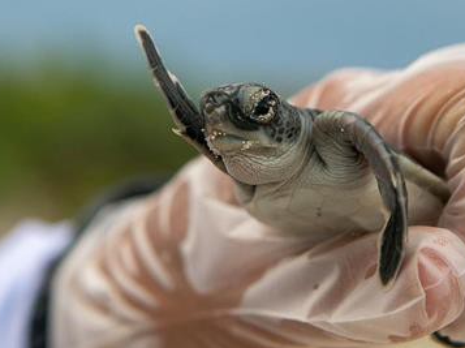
1. Please, the length of the baby sea turtle in centimeters?
7.5
2. I want to know how far the baby sea turtle is from the camera. In centimeters, please.
24.5
